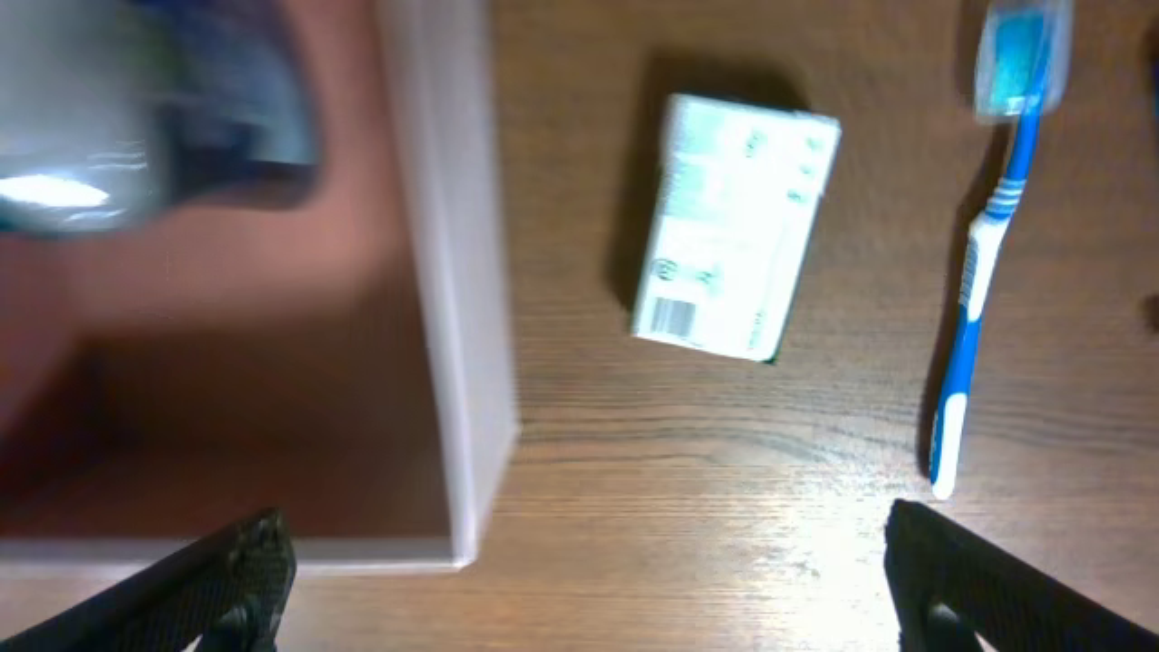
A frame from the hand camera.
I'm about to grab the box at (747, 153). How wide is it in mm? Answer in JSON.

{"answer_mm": 53}

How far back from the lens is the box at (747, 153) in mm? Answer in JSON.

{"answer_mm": 197}

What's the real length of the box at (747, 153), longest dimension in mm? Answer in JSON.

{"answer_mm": 85}

